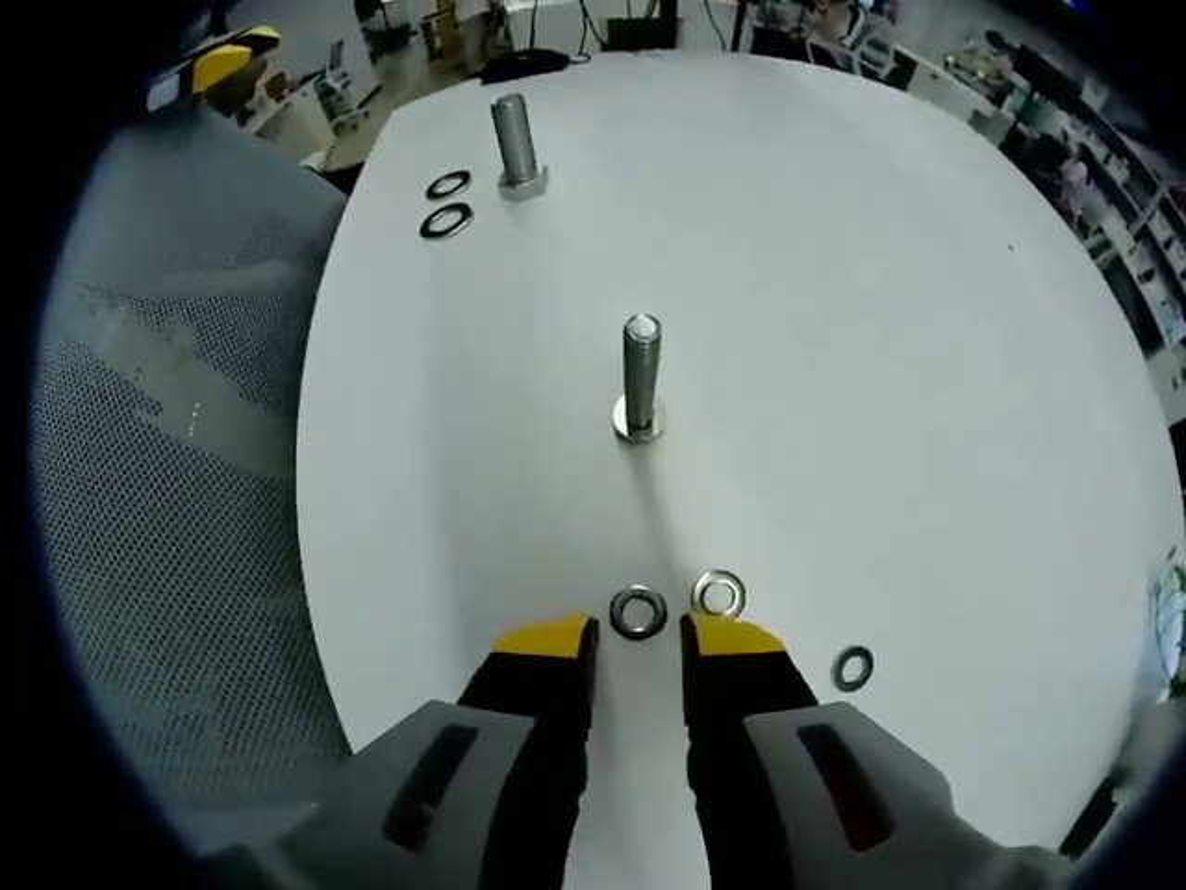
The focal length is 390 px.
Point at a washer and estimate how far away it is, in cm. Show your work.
Location: (638, 612)
Edges: (608, 612), (668, 612)
Apparent span = 668 - 608 = 60 px
Real span ≈ 2.1 cm
Distance from the camera = focal length · real span / apparent span = 390 · 2.1 / 60 = 13.7 cm
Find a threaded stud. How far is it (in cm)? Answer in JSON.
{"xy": [640, 379], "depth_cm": 10.9}
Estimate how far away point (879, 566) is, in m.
0.132
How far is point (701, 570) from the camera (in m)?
0.135
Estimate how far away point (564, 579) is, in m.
0.135
